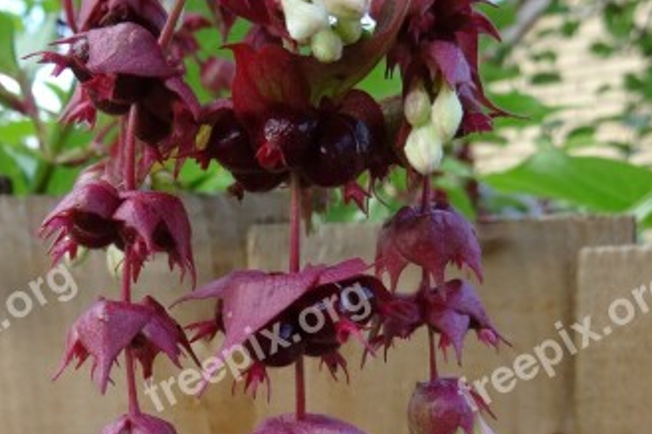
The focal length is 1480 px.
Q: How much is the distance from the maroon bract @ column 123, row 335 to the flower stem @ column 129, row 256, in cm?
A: 1.7 centimeters
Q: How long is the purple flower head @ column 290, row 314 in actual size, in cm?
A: 3.8 centimeters
